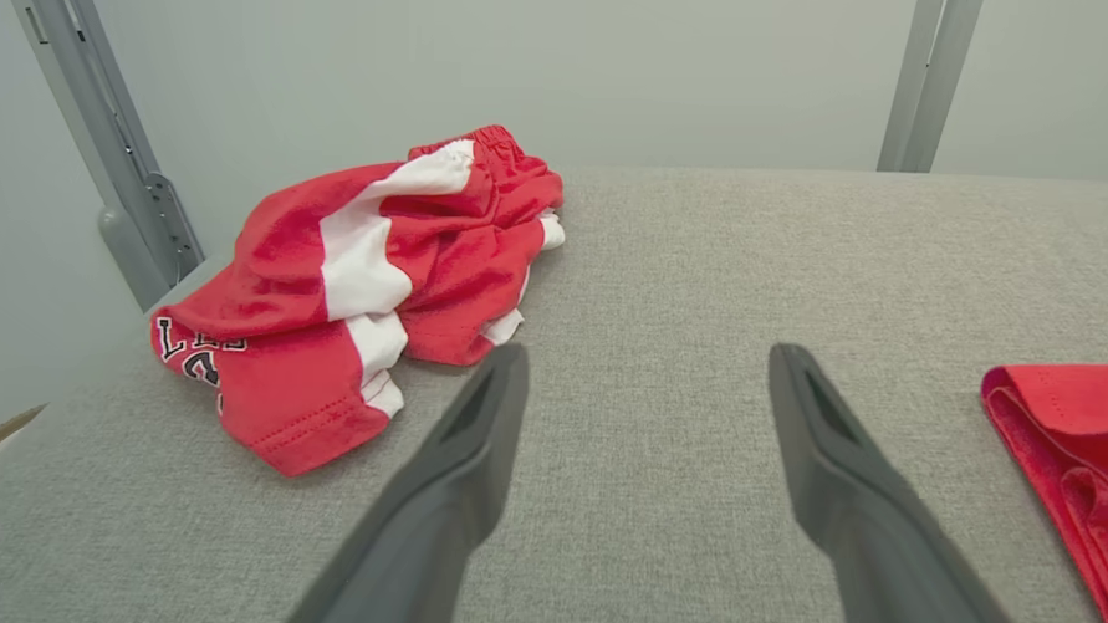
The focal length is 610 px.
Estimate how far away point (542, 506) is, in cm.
22.3
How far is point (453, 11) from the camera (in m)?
0.70
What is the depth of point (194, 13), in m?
0.70
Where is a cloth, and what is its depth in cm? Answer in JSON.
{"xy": [386, 251], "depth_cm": 27.7}
